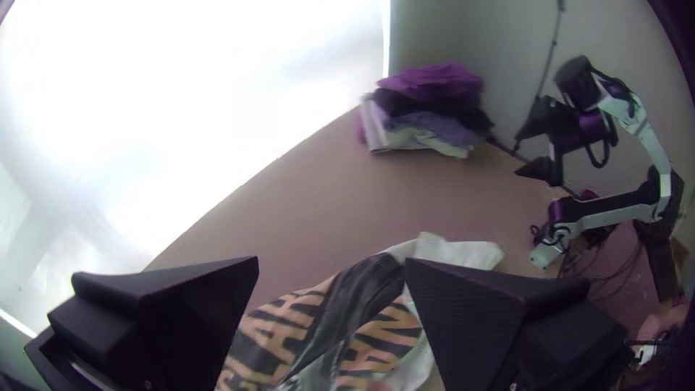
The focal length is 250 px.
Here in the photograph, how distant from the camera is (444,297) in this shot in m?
0.075

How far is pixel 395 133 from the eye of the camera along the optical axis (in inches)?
22.77

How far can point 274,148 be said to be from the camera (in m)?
0.802

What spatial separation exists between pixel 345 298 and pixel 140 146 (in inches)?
22.27

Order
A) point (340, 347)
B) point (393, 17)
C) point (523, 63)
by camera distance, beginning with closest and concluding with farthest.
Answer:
point (340, 347) < point (393, 17) < point (523, 63)

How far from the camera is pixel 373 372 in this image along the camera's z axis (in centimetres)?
28.8

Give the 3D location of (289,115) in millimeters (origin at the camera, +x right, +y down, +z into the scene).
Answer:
(-131, -280, 784)

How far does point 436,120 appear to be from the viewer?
53.5 cm

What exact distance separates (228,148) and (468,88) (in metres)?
0.678

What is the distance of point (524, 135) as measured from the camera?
35.7cm

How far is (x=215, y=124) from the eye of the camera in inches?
23.73

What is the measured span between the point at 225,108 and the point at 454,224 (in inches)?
24.90

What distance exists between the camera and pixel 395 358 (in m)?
0.303

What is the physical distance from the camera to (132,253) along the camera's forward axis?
0.550 m

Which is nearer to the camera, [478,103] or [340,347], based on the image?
[340,347]

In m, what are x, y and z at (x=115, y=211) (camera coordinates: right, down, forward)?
(-0.557, 0.030, 0.471)

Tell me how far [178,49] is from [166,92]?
10.6 cm

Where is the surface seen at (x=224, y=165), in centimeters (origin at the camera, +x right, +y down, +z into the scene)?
(-31.1, -10.3, 68.9)

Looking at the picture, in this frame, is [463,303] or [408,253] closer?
[463,303]

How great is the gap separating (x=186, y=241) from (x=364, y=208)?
0.416m

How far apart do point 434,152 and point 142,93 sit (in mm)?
740

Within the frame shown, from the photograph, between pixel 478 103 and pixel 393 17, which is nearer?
pixel 478 103

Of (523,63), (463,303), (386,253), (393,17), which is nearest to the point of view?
(463,303)
